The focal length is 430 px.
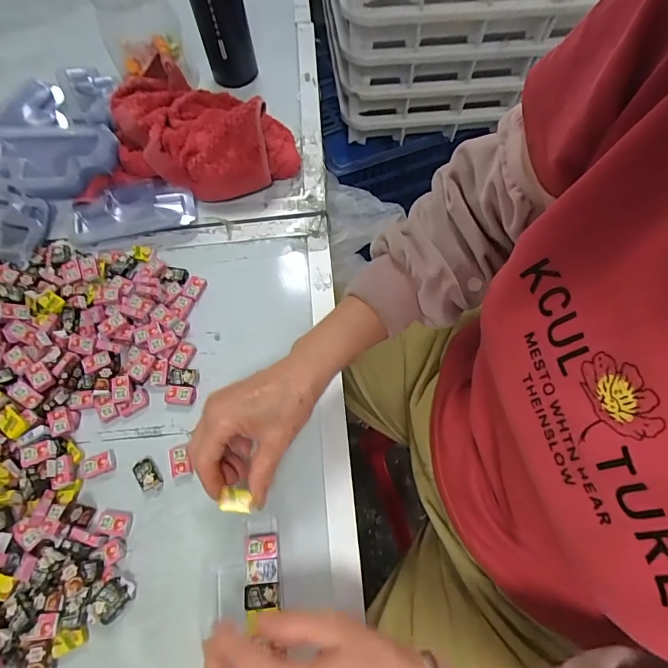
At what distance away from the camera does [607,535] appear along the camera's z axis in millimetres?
209

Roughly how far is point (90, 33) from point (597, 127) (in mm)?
829

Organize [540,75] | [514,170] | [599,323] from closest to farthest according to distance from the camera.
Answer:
[599,323] < [540,75] < [514,170]

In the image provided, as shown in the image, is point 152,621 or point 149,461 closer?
point 152,621

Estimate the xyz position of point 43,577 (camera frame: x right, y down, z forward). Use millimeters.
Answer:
(-230, 193, 344)

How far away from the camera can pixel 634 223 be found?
0.622ft

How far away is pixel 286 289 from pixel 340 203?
0.644 ft

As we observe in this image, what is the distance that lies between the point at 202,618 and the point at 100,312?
29.8 centimetres

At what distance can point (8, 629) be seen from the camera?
0.331m

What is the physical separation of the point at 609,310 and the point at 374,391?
0.352 metres

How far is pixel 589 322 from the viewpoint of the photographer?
21.5cm

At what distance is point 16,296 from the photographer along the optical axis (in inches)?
17.27

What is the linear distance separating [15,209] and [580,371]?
581mm

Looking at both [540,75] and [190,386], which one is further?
[190,386]

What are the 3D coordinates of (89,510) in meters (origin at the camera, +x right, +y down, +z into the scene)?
(-0.212, 0.153, 0.376)

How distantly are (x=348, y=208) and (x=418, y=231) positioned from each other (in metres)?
0.265

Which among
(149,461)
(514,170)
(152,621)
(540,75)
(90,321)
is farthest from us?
(90,321)

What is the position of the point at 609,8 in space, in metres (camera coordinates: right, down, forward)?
(0.133, -0.157, 0.210)

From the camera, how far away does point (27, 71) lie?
2.186ft

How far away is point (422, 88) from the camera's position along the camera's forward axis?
740 mm

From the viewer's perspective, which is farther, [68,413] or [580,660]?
[68,413]

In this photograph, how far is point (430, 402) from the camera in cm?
44.4

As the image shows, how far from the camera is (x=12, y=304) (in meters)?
0.435
